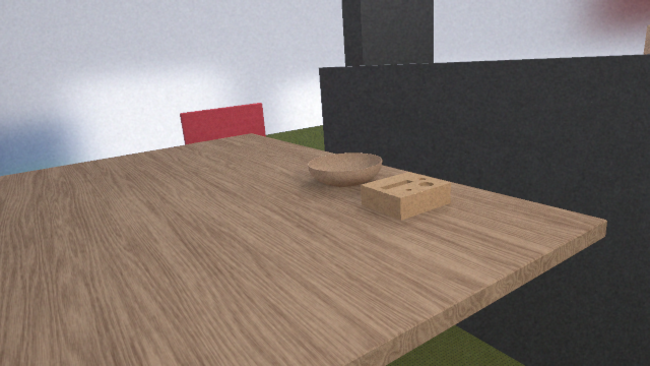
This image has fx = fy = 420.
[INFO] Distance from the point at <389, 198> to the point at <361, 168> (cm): 28.5
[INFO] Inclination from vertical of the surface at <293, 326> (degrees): 90
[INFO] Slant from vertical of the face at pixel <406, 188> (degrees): 87
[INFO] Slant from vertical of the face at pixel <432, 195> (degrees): 0
